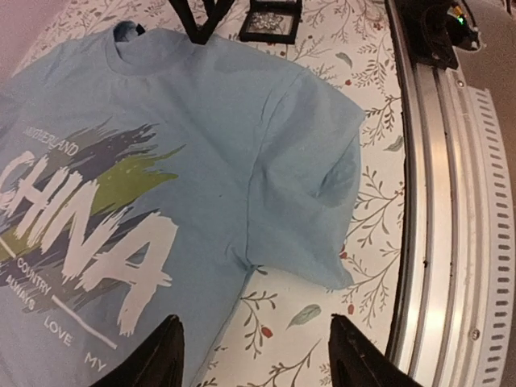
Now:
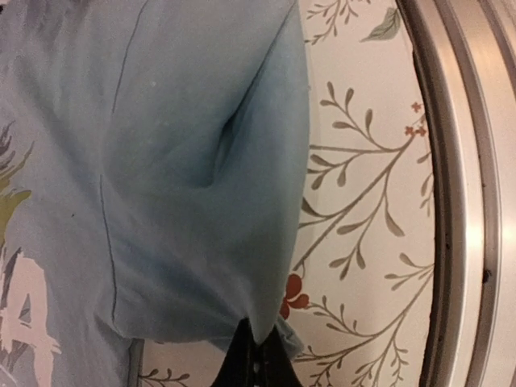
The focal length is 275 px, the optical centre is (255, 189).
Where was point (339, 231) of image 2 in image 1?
[362, 227]
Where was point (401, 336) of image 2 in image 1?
[385, 280]
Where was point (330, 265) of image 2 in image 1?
[357, 241]
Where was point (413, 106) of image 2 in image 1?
[399, 182]
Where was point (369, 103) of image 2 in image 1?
[382, 178]
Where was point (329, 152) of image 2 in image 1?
[362, 195]
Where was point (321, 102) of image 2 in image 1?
[362, 174]
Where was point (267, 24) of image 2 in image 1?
[345, 132]
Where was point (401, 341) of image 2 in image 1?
[385, 283]
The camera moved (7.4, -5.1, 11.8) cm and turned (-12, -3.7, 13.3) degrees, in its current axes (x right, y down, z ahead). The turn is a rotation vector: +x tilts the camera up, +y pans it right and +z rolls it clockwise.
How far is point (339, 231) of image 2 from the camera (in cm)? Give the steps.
Match in image 1: (362, 227)
Lens distortion: too large to triangulate
Depth by eye: about 9.4 cm
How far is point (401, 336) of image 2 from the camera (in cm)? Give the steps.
Match in image 1: (385, 280)
Lens distortion: too large to triangulate
Depth by eye: about 8.4 cm
